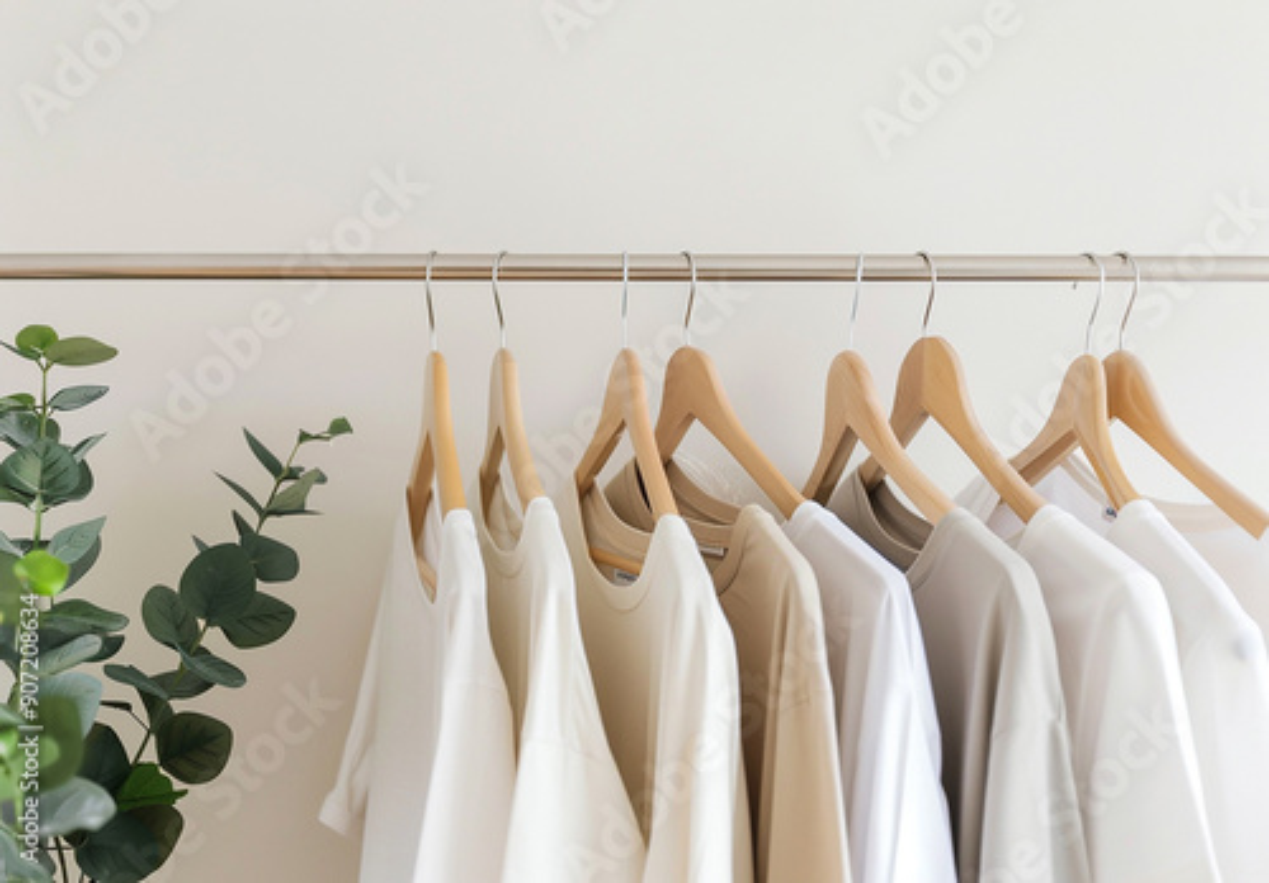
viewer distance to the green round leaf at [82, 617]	1.41 m
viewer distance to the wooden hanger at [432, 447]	1.46 m
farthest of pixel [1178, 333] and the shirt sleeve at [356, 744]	pixel [1178, 333]
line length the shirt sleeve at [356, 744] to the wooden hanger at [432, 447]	0.25 m
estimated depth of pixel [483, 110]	1.76 m
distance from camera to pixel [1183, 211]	1.85 m
